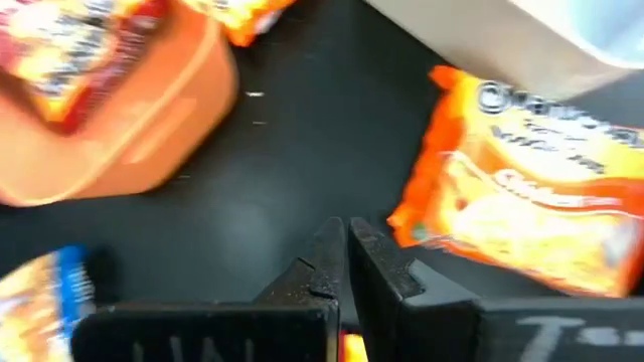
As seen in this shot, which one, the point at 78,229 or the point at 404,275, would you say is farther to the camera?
the point at 78,229

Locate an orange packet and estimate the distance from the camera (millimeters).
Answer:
(523, 191), 180 millimeters

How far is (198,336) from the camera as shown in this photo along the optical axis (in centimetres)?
3.6

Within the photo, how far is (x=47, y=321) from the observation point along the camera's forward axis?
0.634 feet

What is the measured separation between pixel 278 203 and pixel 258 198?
0.048 ft

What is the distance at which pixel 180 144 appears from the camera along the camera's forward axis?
0.205m

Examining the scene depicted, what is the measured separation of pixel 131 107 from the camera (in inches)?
9.58

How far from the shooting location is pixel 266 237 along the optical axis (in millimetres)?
224

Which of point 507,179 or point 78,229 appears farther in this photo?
point 78,229

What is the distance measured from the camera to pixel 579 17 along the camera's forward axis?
22.6 cm

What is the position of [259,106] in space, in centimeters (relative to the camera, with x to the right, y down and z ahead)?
(-4.4, -5.4, 23.9)

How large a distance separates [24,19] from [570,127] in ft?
1.097

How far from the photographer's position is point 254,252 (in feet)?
0.733

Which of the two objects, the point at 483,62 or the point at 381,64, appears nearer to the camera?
the point at 483,62

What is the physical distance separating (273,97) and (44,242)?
19.7cm

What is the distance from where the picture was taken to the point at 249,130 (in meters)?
0.236

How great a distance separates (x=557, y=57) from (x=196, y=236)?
0.775 ft

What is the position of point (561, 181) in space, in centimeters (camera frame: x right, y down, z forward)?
(13.4, 0.1, 18.0)

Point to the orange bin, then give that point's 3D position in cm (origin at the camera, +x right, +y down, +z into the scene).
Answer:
(121, 111), at (-14.8, -5.2, 24.4)
